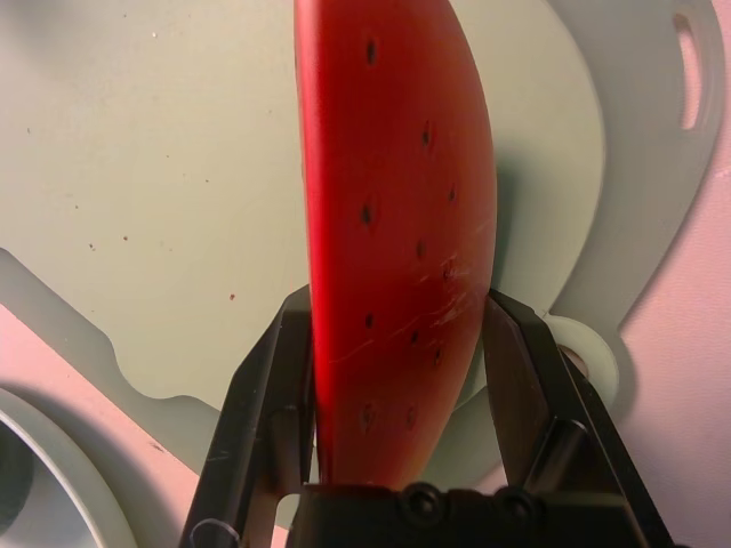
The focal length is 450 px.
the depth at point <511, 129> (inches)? 5.1 in
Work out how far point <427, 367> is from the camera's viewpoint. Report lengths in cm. 10.2 cm
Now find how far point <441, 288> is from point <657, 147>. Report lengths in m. 0.074 m
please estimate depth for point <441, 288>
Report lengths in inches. 3.9 in
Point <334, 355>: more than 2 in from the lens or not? Yes
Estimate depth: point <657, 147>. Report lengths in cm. 11.9 cm
